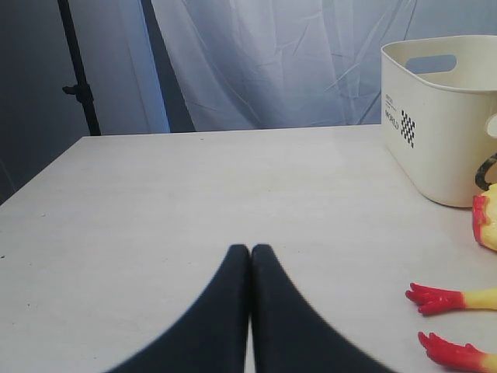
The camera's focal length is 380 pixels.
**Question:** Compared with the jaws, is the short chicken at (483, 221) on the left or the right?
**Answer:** Easy: right.

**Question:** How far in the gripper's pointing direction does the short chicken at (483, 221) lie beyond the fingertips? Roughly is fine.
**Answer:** About 24 cm along the axis.

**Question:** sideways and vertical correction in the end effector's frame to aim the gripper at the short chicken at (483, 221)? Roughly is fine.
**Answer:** It's 23 cm to the right and 11 cm down.

